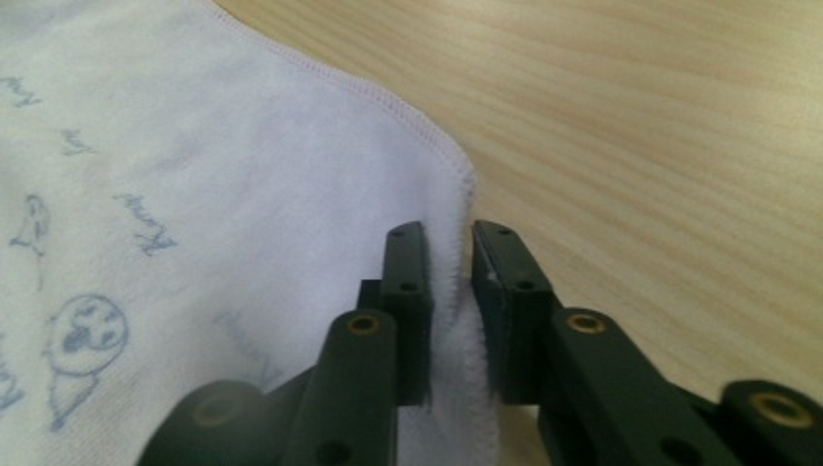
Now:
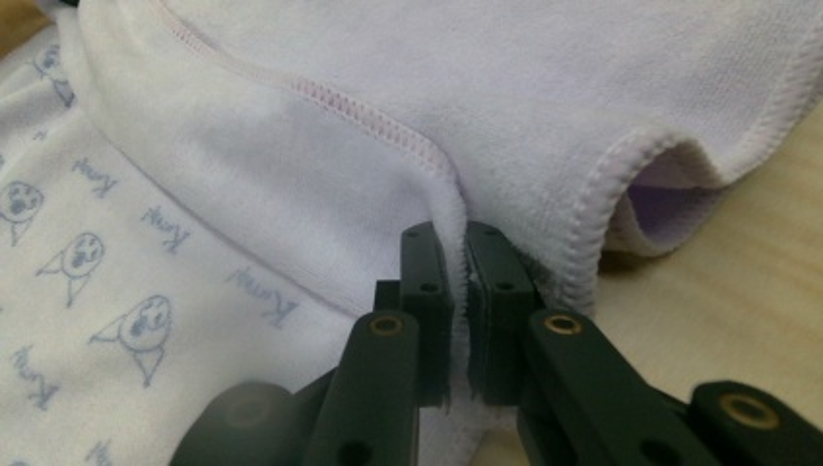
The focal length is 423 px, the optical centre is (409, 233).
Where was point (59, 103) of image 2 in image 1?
out of view
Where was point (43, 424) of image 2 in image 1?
out of view
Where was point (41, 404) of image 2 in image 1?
out of view
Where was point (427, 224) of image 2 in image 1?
moved
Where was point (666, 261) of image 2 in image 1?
hidden
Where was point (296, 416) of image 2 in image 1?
on the gripper
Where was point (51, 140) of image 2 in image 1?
out of view
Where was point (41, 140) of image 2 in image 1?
out of view
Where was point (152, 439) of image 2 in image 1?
out of view
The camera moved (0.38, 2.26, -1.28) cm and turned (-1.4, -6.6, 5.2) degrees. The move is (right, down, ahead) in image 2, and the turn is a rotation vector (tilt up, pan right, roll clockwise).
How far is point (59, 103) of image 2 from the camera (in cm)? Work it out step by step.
In image 1: out of view, so can't triangulate
Estimated depth ≈ 21.1 cm
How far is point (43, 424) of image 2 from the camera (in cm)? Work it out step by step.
In image 1: out of view, so can't triangulate
Estimated depth ≈ 13.2 cm
